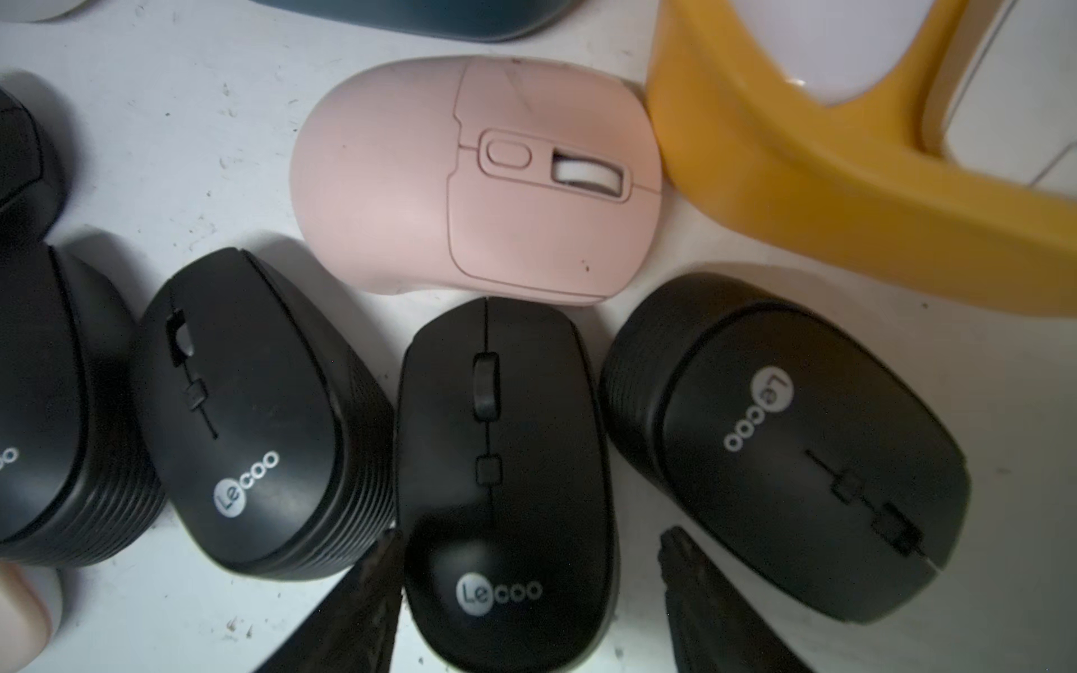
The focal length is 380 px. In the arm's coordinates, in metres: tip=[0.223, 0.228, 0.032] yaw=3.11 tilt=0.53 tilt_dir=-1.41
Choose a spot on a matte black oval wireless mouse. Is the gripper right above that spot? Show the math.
Matte black oval wireless mouse: at (500, 442)
Spot straight below the gripper: (537, 547)
Error right in the picture ≈ -0.010 m
Error up in the picture ≈ 0.025 m
Picture right, in the arm's axes = (cos(yaw), sin(yaw)) = (cos(3.11), sin(3.11)) = (-1.000, 0.032)
Picture up, in the arm's axes = (-sin(yaw), cos(yaw)) = (-0.032, -1.000)
Move = error right · picture right + error up · picture up = -0.010 · (-1.000, 0.032) + 0.025 · (-0.032, -1.000) = (0.009, -0.025) m
Target = tip + move = (0.223, 0.228) + (0.009, -0.025) = (0.232, 0.203) m
Distance to move = √(0.009² + (-0.025)²) = 0.027 m
Lined up (within 0.02 m)? 0.027 ≥ 0.02, so no
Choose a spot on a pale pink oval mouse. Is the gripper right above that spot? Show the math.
Pale pink oval mouse: at (478, 180)
Spot straight below the gripper: (537, 547)
Error right in the picture ≈ -0.014 m
Error up in the picture ≈ 0.084 m
Picture right, in the arm's axes = (cos(yaw), sin(yaw)) = (cos(3.11), sin(3.11)) = (-1.000, 0.032)
Picture up, in the arm's axes = (-sin(yaw), cos(yaw)) = (-0.032, -1.000)
Move = error right · picture right + error up · picture up = -0.014 · (-1.000, 0.032) + 0.084 · (-0.032, -1.000) = (0.011, -0.084) m
Target = tip + move = (0.223, 0.228) + (0.011, -0.084) = (0.234, 0.144) m
Distance to move = √(0.011² + (-0.084)²) = 0.085 m
Lined up (within 0.02 m)? 0.085 ≥ 0.02, so no
